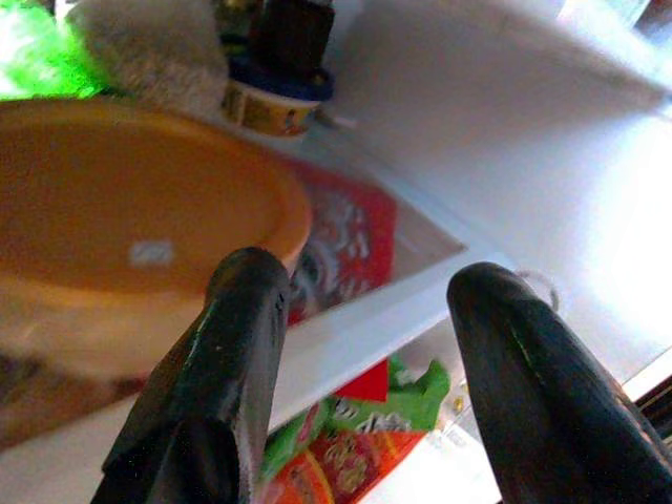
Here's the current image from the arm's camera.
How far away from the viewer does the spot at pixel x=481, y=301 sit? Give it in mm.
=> The spot at pixel x=481, y=301 is at a depth of 87 mm.
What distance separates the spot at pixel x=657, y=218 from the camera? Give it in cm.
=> The distance between the lens and the spot at pixel x=657, y=218 is 27.0 cm.
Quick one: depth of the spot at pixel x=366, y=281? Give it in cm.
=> In this image, the depth of the spot at pixel x=366, y=281 is roughly 25.9 cm.
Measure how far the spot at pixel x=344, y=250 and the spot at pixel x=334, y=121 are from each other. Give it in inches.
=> The direct distance between the spot at pixel x=344, y=250 and the spot at pixel x=334, y=121 works out to 6.2 in.
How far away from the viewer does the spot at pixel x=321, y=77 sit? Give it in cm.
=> From the viewpoint of this photo, the spot at pixel x=321, y=77 is 37.8 cm away.
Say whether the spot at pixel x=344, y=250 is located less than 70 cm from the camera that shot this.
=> Yes.
